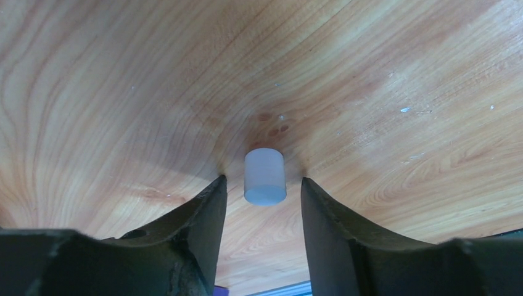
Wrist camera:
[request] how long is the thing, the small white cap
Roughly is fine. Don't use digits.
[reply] twenty-seven millimetres
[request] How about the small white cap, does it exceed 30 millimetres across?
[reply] no
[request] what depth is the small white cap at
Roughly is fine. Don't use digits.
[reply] one hundred twenty-one millimetres
